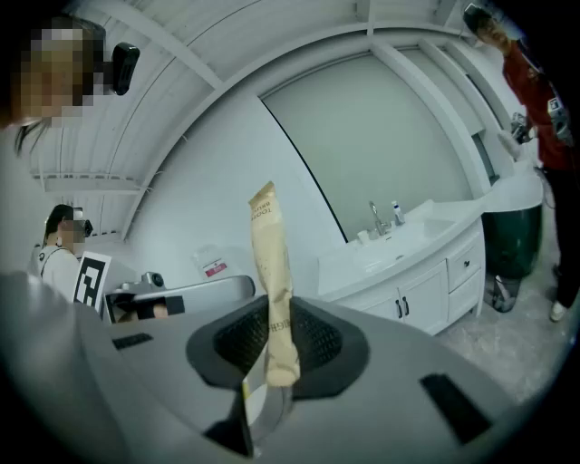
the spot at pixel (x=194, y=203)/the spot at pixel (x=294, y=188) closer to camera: the spot at pixel (x=294, y=188)
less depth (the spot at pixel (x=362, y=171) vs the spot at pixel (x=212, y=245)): the spot at pixel (x=362, y=171)
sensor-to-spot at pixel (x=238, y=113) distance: 1031 mm
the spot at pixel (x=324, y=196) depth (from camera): 1052 mm
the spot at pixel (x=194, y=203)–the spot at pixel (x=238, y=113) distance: 1017 mm
